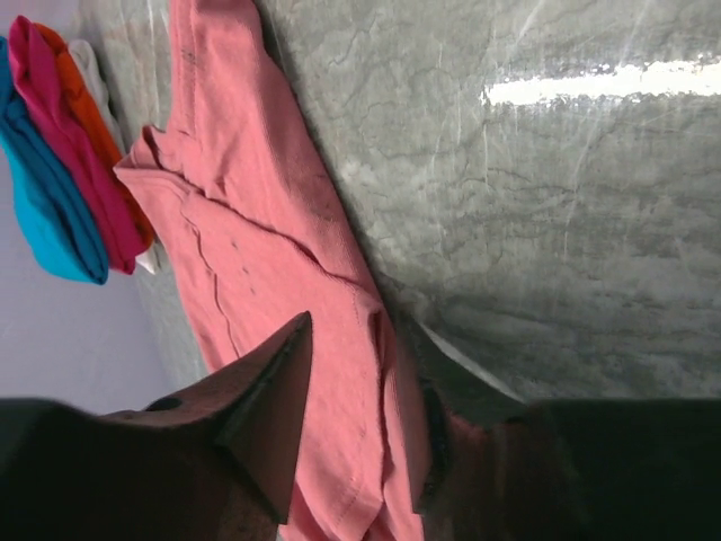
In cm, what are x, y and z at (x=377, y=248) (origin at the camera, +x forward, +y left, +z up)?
(15.9, -0.3, 0.7)

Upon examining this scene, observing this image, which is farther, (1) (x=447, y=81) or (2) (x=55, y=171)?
(2) (x=55, y=171)

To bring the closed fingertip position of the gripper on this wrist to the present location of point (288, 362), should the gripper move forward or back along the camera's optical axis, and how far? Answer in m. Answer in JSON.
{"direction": "back", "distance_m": 0.044}

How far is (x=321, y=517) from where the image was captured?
238 millimetres

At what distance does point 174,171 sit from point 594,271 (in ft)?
0.930

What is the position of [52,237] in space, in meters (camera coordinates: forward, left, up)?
(0.372, 0.269, 0.026)

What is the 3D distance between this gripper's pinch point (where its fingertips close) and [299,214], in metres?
0.048

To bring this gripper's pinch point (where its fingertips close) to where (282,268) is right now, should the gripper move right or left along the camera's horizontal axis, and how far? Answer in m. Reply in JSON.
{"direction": "left", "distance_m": 0.036}

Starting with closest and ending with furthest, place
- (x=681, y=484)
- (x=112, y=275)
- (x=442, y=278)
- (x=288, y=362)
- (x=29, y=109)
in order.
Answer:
1. (x=681, y=484)
2. (x=288, y=362)
3. (x=442, y=278)
4. (x=29, y=109)
5. (x=112, y=275)

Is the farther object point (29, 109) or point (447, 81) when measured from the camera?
point (29, 109)

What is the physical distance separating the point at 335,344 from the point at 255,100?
10.2 cm

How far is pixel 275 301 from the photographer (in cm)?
22.9

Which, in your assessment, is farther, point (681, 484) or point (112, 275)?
point (112, 275)

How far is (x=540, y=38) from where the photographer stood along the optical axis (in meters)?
0.091

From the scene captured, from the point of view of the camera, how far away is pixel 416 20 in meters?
0.113

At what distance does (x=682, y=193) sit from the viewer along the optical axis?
80 millimetres

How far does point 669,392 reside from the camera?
94 millimetres

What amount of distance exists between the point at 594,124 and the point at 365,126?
0.239ft

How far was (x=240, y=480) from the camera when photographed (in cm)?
7.0

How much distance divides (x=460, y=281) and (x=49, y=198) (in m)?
0.383

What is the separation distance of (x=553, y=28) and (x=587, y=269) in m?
0.051

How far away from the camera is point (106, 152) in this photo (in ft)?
1.284

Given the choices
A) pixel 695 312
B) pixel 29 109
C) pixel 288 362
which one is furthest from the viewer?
pixel 29 109

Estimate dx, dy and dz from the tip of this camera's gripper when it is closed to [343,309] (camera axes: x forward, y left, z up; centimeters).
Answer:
(2.1, 0.5, 0.3)

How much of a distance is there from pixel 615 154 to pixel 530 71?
2.6 centimetres

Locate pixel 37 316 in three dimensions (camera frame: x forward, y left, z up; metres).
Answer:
(0.634, 0.480, -0.069)

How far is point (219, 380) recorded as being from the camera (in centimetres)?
8.9
